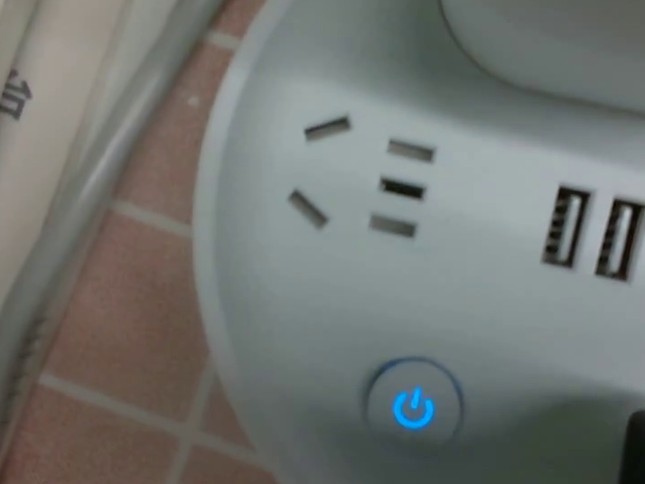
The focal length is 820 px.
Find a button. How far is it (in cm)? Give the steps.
Position in the image: (415, 398)
Opposite edges: (367, 402), (461, 402)
Apparent span = 461 - 367 = 94 px
Real span ≈ 1.5 cm
Depth = focal length * real span / apparent span = 820 * 1.5 / 94 = 13.1 cm
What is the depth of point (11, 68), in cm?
15.7
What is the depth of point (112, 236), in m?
0.165
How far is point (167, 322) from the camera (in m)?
0.165
